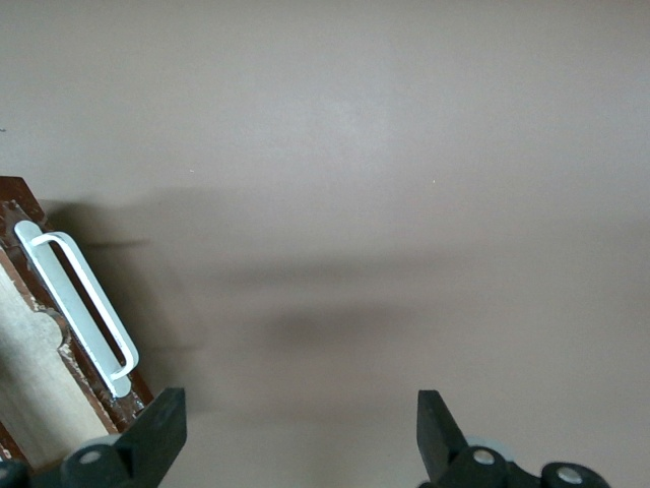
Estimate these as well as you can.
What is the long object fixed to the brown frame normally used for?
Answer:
Pulling something open or shut
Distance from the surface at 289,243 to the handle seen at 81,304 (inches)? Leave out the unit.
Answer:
10.3
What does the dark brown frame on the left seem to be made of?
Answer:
It seems to be made of wood with a dark, glossy finish.
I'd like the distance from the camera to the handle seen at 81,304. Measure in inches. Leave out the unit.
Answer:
16.9
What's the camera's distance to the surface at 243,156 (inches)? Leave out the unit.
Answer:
21.2
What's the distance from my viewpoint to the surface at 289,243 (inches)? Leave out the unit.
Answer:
22.1
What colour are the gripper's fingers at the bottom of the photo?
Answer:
Black
